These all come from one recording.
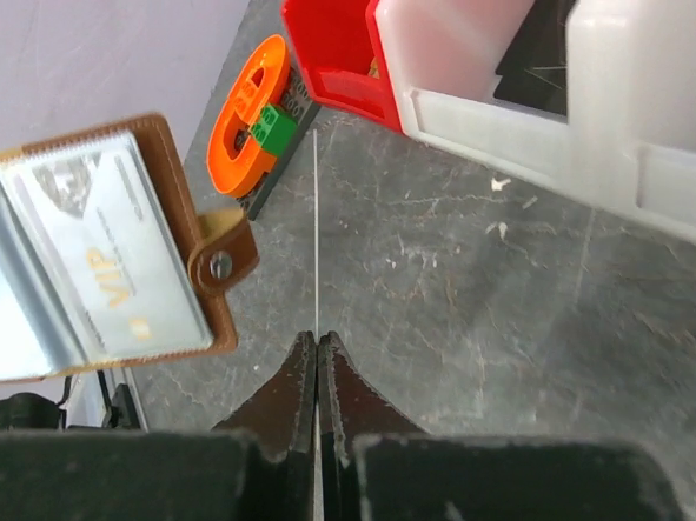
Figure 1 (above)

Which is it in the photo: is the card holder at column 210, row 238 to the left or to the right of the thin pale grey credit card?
right
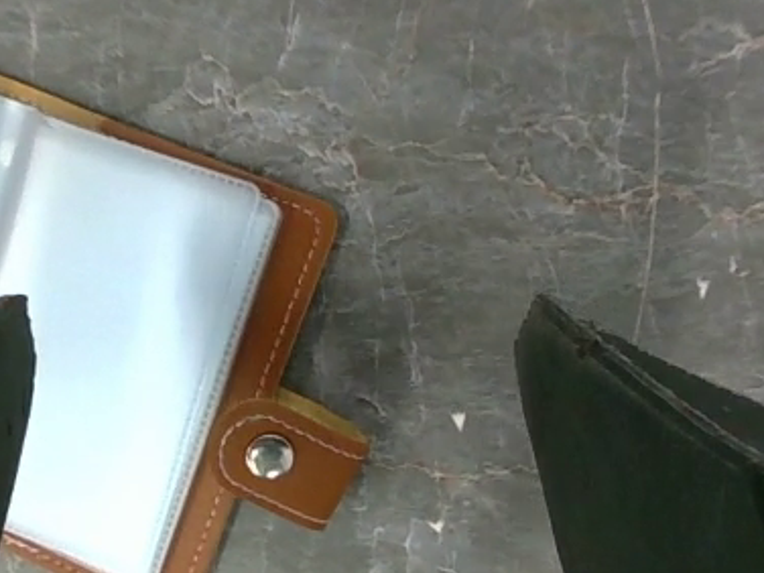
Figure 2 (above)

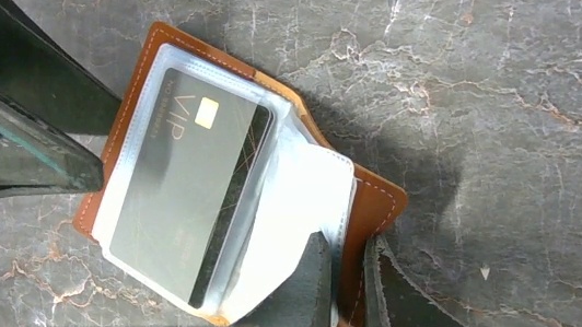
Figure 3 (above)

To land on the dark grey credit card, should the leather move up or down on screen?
up
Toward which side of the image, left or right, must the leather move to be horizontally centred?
left
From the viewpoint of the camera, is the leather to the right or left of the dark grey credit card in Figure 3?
right
